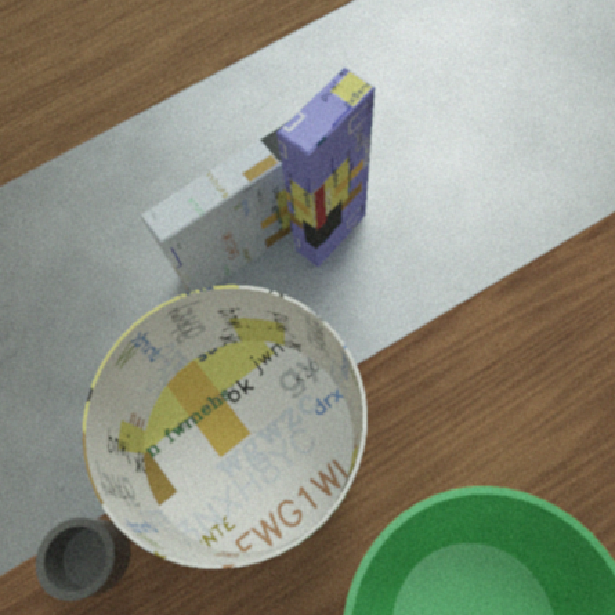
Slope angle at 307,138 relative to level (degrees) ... 0
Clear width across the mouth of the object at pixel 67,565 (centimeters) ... 2.6
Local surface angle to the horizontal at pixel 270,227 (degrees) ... 90
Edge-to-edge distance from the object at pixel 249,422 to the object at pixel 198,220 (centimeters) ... 2.8
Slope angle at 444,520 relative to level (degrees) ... 63
